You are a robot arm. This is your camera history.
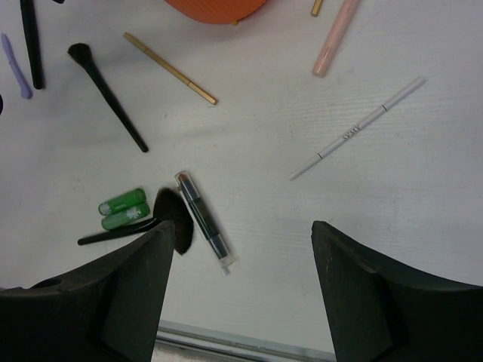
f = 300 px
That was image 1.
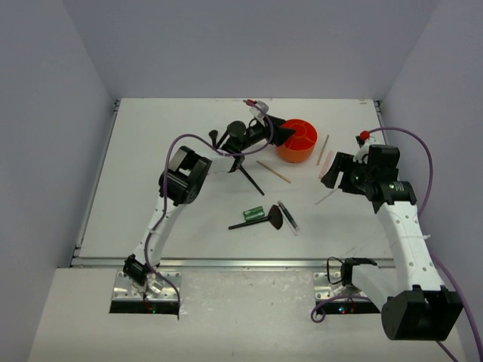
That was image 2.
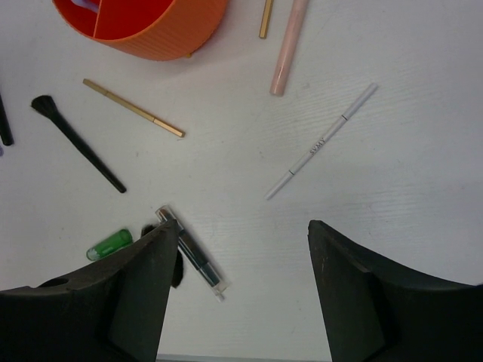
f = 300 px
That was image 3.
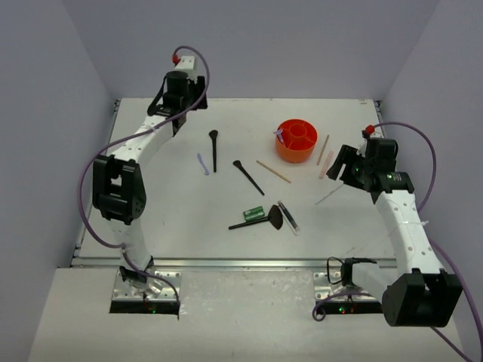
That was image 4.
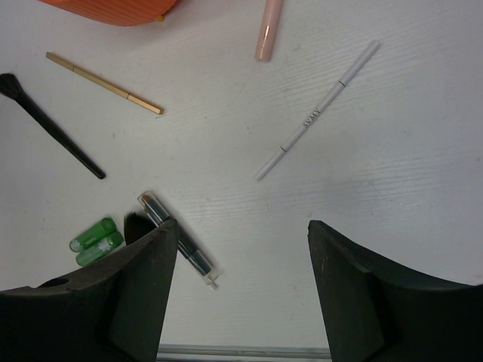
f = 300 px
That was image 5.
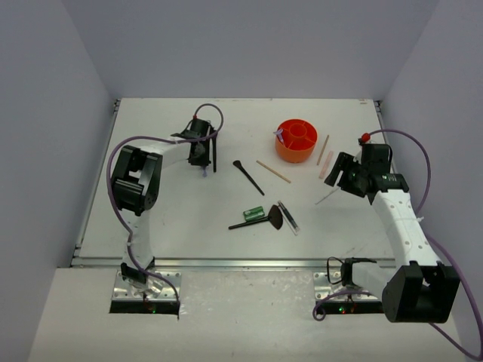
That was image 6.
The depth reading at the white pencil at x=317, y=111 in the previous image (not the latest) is 25.4 centimeters.
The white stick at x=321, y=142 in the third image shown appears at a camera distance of 29.0 centimeters.
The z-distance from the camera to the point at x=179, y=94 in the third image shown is 33.2 centimeters.
